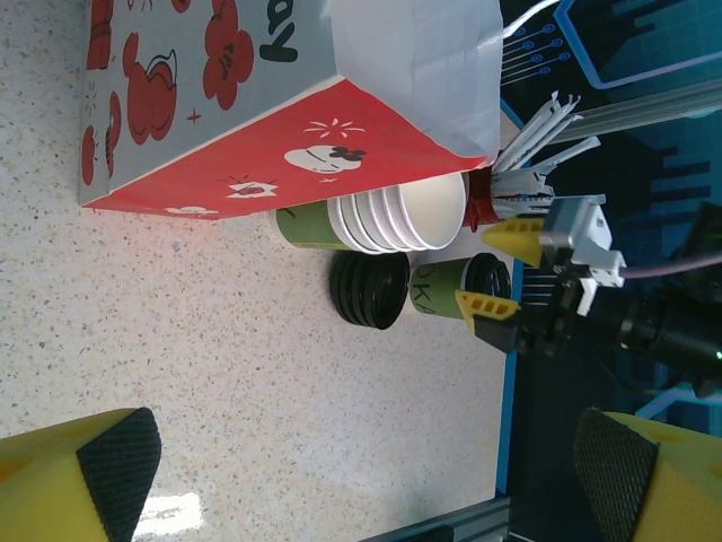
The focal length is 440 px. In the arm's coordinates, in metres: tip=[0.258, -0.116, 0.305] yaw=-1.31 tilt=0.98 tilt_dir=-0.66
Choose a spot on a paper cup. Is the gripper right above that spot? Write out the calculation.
Paper cup: pixel (305, 225)
Spot straight below the gripper: (29, 339)
Gap right in the picture ≈ 0.187 m
Gap up in the picture ≈ 0.092 m
Picture right, in the arm's axes = (cos(yaw), sin(yaw)) = (cos(-1.31), sin(-1.31)) = (0.258, -0.966)
Picture up, in the arm's axes = (-sin(yaw), cos(yaw)) = (0.966, 0.258)
Move = gap right · picture right + gap up · picture up = 0.187 · (0.258, -0.966) + 0.092 · (0.966, 0.258) = (0.137, -0.157) m
Goal = tip + move = (0.258, -0.116) + (0.137, -0.157) = (0.395, -0.273) m
Distance to move = √(0.137² + (-0.157)²) = 0.208 m
Lined up (within 0.02 m)? 0.208 ≥ 0.02, so no
